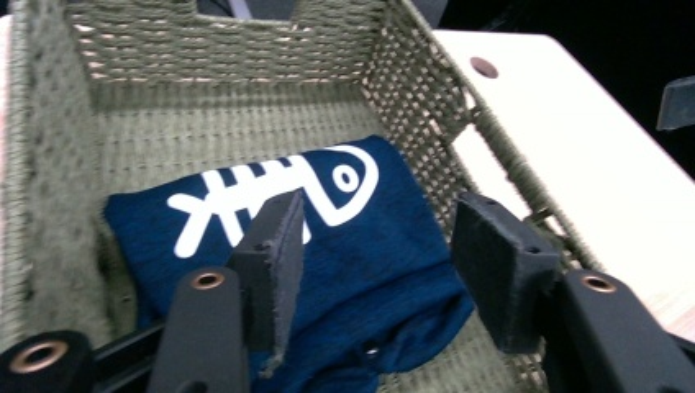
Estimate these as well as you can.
The distance of the folded navy cloth @ (328, 238) from the woven basket @ (248, 49) is about 20 cm.
From the look of it, the folded navy cloth @ (328, 238) is 23 cm from the camera.
Subtracting the depth of the spot at (159, 51) from that of the spot at (487, 67) gives 24 cm.
From the look of it, the woven basket @ (248, 49) is 32 cm from the camera.
In the real scene, the spot at (397, 241) and the spot at (489, 113) are separated by 11 cm, point to point.
The segment joining the spot at (336, 82) and the spot at (159, 51) has a length of 17 cm.
Measured in 3D, the distance from the spot at (481, 331) to the spot at (487, 67) is 40 cm.
